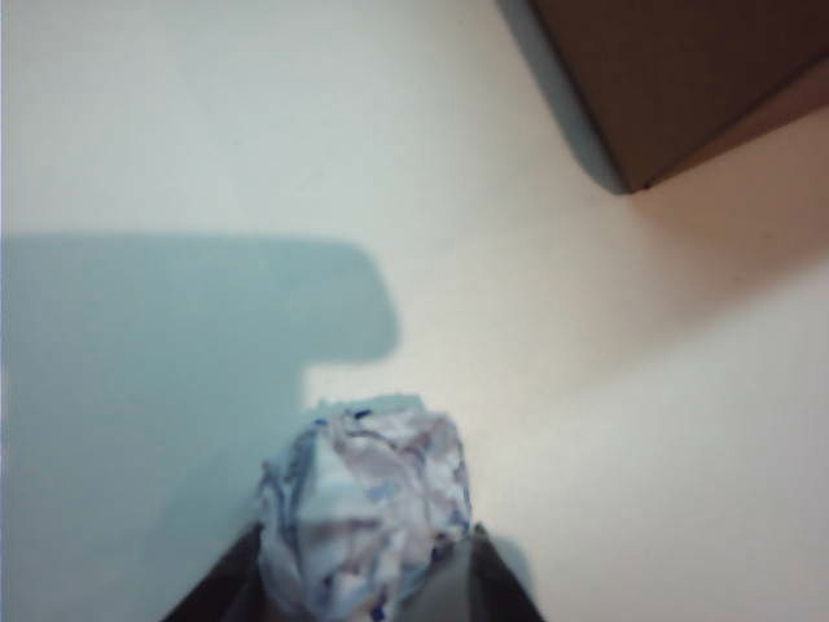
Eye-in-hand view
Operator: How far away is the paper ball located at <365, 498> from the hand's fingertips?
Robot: Close to 8 millimeters.
